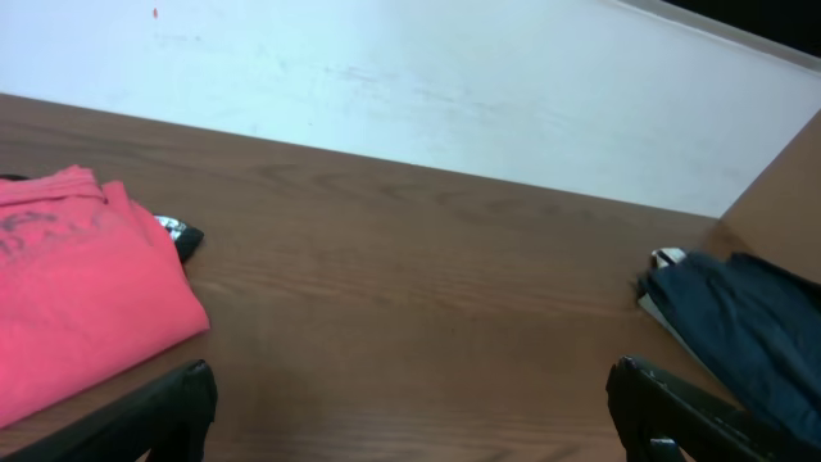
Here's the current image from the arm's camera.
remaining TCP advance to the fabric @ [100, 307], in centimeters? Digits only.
21.9
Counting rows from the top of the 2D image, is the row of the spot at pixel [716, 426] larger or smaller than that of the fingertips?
larger
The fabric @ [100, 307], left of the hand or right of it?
left
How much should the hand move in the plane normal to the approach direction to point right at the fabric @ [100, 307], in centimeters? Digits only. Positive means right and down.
[-26.9, 14.2]
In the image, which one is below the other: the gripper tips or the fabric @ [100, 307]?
the gripper tips
